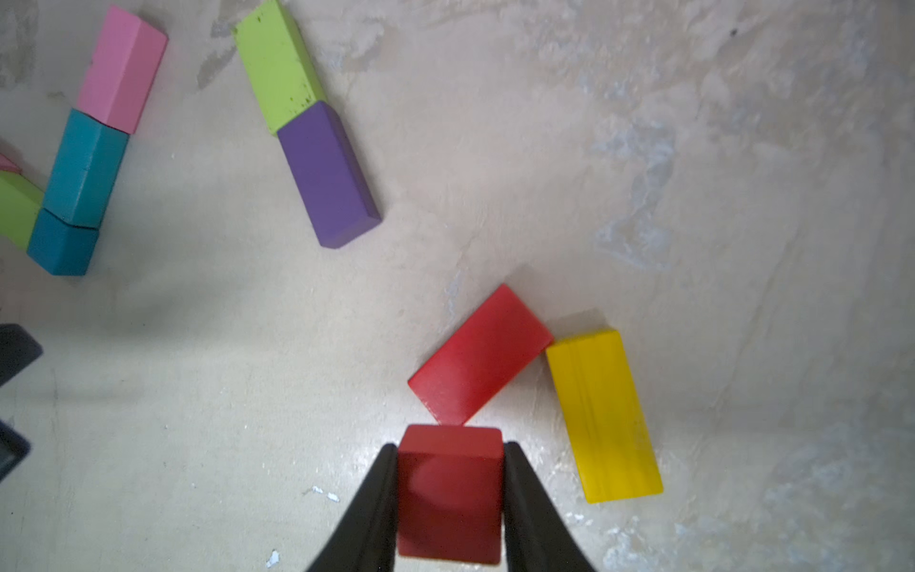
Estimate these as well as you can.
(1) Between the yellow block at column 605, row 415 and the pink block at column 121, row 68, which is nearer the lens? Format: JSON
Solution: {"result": "yellow block"}
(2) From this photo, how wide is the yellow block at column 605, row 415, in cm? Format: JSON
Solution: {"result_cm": 2.9}
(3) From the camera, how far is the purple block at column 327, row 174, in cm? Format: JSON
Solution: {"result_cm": 15.5}
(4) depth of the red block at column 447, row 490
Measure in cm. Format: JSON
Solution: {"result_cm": 8.5}
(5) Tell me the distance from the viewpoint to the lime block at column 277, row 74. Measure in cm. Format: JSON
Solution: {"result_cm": 16.2}
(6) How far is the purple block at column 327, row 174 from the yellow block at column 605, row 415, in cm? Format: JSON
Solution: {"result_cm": 15.8}
